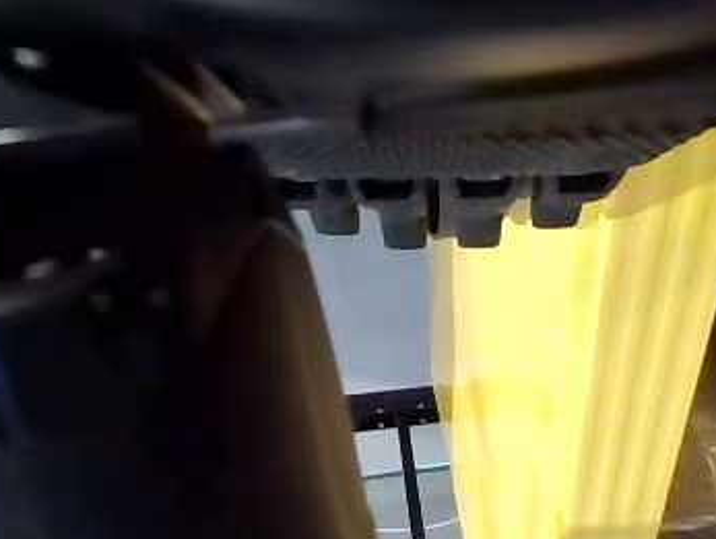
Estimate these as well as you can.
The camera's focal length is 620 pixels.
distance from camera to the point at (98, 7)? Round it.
About 0.05 m from the camera.
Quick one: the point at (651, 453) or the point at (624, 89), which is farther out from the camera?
The point at (651, 453) is more distant.
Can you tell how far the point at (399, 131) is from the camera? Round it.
I'd say 0.06 m.
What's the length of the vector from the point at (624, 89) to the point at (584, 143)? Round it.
Looks like 0.01 m.
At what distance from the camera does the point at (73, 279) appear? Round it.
Somewhere near 0.05 m.
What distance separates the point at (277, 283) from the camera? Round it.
Maybe 0.06 m.
